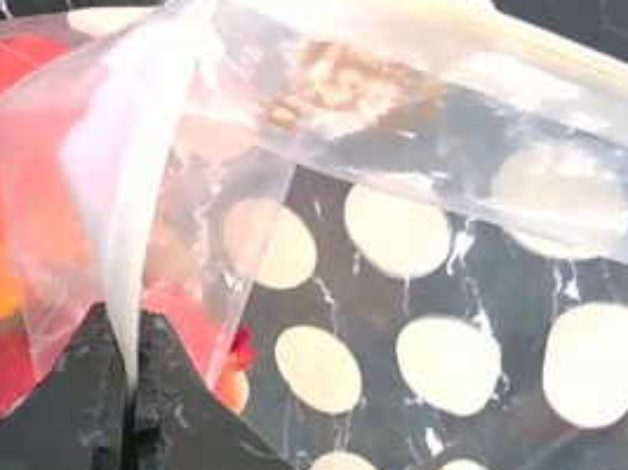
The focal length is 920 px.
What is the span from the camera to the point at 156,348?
0.414 feet

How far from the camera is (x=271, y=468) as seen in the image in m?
0.088

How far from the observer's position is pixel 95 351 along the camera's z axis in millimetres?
122

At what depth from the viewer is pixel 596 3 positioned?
481 mm

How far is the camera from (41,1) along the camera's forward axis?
28.2cm
